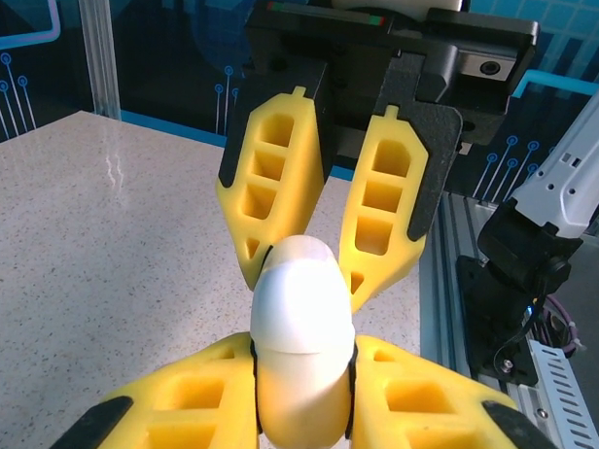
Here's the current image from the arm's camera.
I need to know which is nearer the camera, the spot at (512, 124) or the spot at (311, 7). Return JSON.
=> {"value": "spot at (311, 7)"}
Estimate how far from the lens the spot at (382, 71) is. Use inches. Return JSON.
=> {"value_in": 4.9}
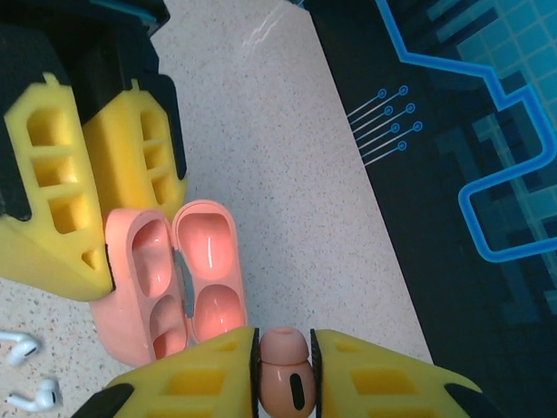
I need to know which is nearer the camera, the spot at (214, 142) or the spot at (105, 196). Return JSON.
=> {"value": "spot at (105, 196)"}
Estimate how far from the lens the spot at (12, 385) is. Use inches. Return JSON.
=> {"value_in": 10.6}
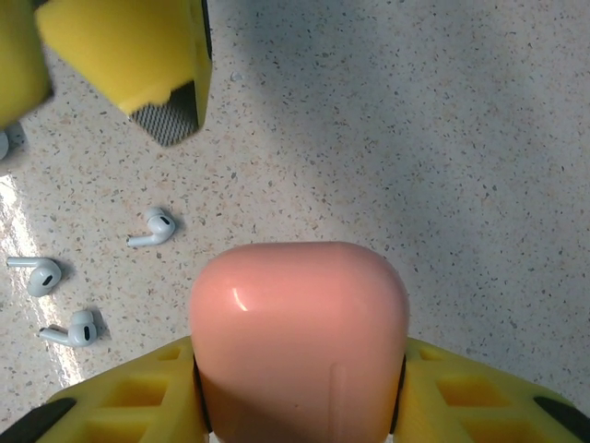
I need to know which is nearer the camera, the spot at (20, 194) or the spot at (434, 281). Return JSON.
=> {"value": "spot at (20, 194)"}
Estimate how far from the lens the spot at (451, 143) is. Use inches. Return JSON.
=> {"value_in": 11.3}
